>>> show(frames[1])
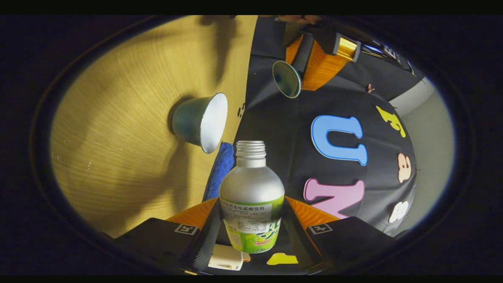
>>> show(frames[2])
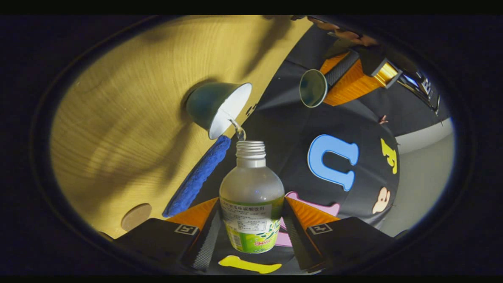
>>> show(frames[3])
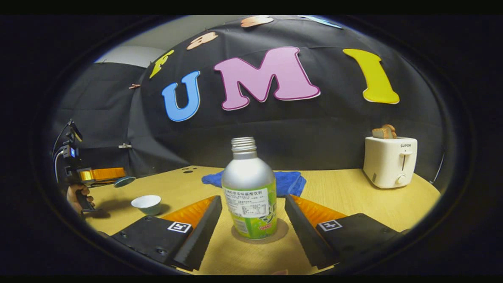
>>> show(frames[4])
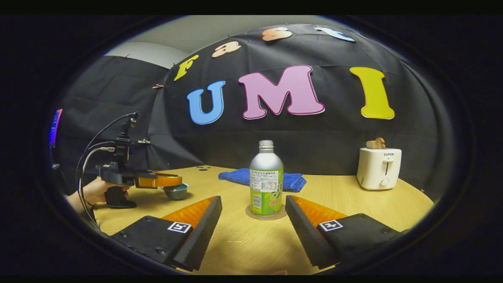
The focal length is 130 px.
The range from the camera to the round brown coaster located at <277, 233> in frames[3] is 16.6 centimetres.
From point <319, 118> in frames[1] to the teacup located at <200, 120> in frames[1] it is 60.8 centimetres.
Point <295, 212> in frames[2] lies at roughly 9.5 centimetres from the camera.
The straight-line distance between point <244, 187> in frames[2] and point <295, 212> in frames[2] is 5.5 centimetres.
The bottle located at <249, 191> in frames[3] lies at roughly 13.7 centimetres from the camera.
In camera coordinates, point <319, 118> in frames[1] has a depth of 56.8 centimetres.
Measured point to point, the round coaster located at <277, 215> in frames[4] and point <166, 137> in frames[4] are 81.8 centimetres apart.
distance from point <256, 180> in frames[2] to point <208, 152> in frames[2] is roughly 27.7 centimetres
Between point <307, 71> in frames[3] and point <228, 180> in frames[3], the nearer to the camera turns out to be point <228, 180> in frames[3].
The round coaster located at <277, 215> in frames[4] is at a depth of 23.6 centimetres.
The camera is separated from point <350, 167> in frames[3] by 40.3 centimetres.
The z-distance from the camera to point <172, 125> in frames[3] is 63.3 centimetres.
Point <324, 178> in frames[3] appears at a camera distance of 36.6 centimetres.
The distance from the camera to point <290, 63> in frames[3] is 36.1 centimetres.
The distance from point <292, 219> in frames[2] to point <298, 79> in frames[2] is 69.6 centimetres.
